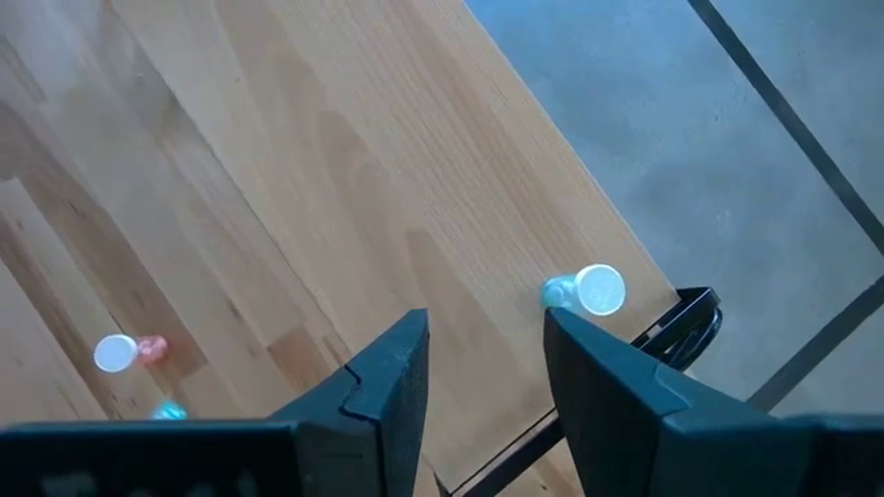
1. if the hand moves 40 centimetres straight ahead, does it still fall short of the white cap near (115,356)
No.
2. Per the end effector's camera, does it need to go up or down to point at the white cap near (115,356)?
Down.
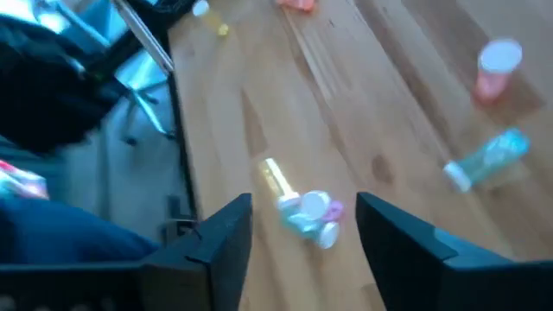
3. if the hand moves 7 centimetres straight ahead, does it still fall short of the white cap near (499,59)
Yes.
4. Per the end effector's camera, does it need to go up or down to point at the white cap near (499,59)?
Up.
